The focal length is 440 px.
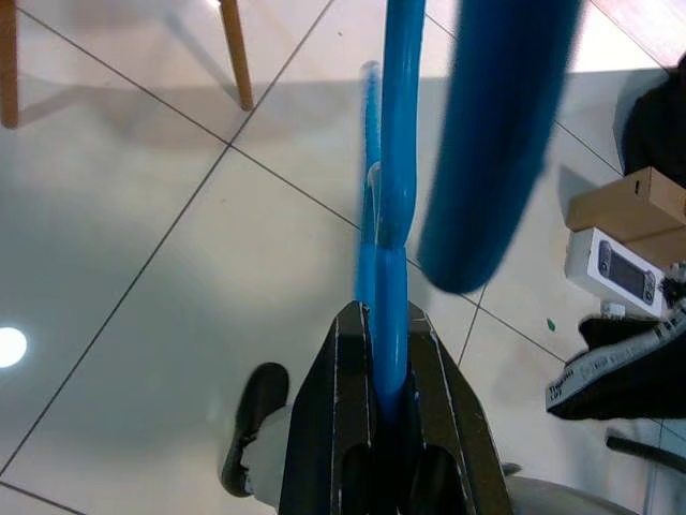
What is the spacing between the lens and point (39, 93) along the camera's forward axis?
66.6 centimetres

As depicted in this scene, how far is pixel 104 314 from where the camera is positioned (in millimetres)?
627

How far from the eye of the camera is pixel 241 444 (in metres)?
0.607

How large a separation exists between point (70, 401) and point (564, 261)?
959mm

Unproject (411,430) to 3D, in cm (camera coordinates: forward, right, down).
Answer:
(6.9, 1.0, 2.8)

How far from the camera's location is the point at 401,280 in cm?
7.8

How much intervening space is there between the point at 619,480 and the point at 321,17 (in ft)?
3.623

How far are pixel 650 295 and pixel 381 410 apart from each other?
114.6 centimetres

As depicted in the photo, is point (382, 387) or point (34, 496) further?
point (34, 496)

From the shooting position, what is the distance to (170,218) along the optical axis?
0.693 meters

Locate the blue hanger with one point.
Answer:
(388,269)

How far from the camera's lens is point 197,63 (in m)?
0.767

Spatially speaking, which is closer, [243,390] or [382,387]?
[382,387]

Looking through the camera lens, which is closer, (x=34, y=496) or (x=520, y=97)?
(x=520, y=97)

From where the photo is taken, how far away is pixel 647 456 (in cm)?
86.1

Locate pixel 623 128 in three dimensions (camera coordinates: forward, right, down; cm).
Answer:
(117.3, 74.3, -33.9)

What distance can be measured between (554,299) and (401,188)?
38.19 inches

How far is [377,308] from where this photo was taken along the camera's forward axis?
0.077 metres
